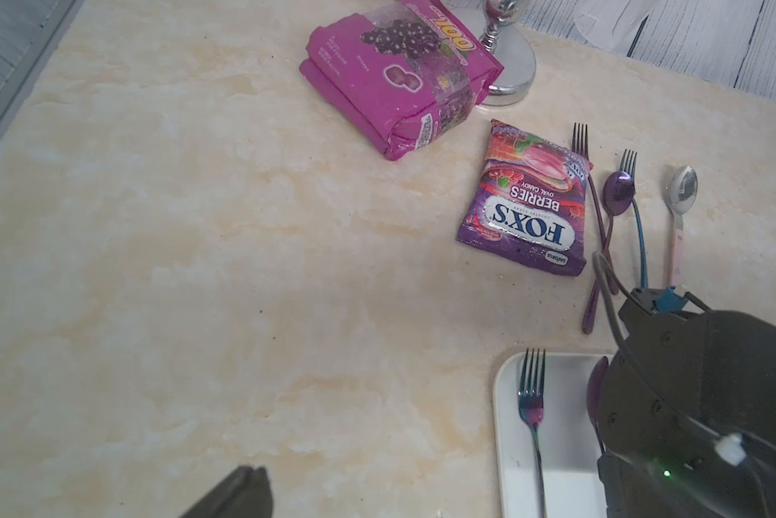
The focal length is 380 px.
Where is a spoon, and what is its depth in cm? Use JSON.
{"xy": [680, 194], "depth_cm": 47.3}
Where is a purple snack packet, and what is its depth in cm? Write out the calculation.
Location: (397, 64)
Edges: (350, 15), (454, 125)
Apparent size = sqrt((454 - 350)^2 + (125 - 15)^2) = 151 px
True size: about 13.8 cm
Distance from the camera = focal length * true size / apparent size = 380 * 13.8 / 151 = 34.7 cm
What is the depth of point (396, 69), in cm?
35.2
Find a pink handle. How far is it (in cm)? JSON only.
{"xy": [677, 232], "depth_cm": 45.9}
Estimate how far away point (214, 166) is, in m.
0.331
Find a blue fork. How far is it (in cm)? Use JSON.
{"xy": [530, 394], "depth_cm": 31.6}
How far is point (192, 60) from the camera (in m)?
0.370
